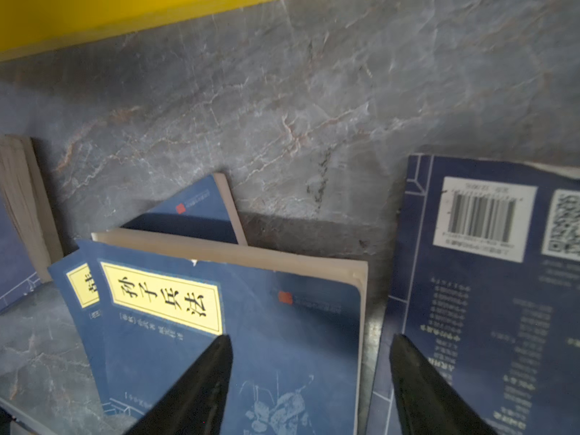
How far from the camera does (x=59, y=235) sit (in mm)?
257

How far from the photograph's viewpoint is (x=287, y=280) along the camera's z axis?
11.9cm

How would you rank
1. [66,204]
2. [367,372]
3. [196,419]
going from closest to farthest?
[196,419] → [367,372] → [66,204]

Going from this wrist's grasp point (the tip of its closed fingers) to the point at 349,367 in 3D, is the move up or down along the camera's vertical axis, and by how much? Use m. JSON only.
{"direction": "down", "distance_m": 0.018}

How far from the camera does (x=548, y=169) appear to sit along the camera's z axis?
8.7 centimetres

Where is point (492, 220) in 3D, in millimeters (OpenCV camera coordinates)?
(87, 1, 97)

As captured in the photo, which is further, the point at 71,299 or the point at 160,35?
the point at 71,299

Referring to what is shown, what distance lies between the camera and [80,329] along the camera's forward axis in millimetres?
227

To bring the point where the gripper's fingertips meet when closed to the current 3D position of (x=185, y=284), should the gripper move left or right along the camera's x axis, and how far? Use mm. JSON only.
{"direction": "left", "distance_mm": 66}

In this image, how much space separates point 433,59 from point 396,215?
0.073 meters

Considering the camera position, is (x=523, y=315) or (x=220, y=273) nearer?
(x=523, y=315)

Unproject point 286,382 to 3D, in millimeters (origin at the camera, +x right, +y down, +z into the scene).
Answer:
(-1, 82, 132)

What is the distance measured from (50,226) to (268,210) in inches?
9.12

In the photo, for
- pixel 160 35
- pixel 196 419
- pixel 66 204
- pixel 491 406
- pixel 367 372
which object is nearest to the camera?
pixel 196 419

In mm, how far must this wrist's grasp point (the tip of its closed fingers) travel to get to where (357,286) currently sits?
31

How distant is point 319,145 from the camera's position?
0.137 meters

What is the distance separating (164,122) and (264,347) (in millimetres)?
162

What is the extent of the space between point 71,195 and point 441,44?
0.310 meters

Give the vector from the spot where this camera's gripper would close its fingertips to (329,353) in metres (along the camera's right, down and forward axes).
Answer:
(0.012, 0.013, 0.022)

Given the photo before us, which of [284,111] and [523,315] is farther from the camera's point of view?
[284,111]

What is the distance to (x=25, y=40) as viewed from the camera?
24.4 cm

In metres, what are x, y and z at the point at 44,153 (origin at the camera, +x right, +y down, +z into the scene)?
(-0.240, -0.059, 0.260)

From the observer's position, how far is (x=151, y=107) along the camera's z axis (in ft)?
0.633

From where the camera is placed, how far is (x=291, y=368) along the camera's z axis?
0.424ft

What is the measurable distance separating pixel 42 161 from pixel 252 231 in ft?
0.814

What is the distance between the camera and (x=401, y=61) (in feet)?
0.381

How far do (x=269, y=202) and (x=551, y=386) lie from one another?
0.503 feet
